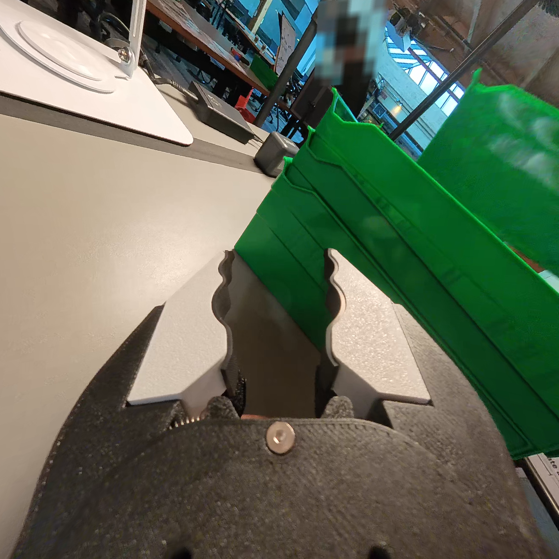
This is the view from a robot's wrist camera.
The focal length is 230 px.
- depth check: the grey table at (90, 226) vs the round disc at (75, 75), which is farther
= round disc
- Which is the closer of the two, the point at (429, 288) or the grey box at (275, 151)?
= point at (429, 288)
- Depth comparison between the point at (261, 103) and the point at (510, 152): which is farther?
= point at (261, 103)
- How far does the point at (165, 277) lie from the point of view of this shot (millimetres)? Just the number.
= 171
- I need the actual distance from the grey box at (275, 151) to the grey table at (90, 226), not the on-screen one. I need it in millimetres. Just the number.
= 334
